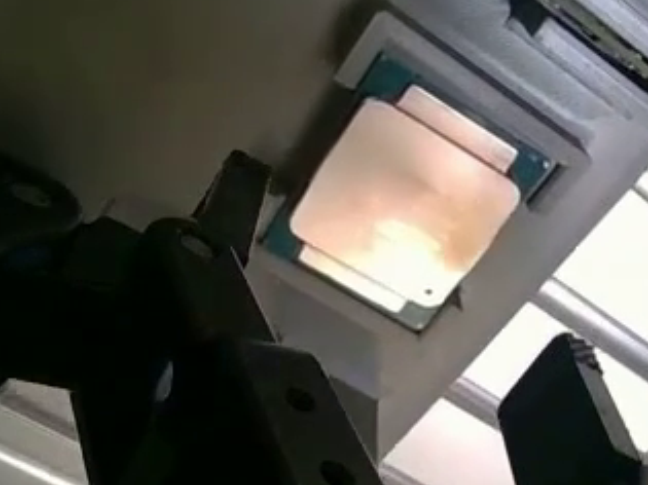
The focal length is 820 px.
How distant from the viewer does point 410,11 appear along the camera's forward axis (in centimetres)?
17.6

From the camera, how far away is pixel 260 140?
0.191m

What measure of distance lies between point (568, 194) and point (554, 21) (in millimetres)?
50

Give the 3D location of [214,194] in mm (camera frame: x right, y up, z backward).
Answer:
(-18, 8, -136)

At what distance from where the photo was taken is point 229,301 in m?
0.107

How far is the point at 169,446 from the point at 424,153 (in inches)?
4.00

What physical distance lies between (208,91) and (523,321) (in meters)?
0.103

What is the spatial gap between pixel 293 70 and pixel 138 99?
0.117 ft

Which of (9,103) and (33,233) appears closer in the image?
(33,233)

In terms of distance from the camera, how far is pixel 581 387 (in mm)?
139

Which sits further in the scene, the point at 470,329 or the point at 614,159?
the point at 470,329

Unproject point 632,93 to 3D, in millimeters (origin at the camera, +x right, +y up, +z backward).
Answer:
(61, 29, -159)

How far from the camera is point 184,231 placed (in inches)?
4.73

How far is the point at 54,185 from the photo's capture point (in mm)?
109

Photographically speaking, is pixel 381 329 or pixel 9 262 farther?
pixel 381 329

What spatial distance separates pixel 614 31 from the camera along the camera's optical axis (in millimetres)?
153

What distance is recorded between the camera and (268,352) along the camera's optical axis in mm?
93

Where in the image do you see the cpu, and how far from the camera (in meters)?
[406,204], 0.181 meters
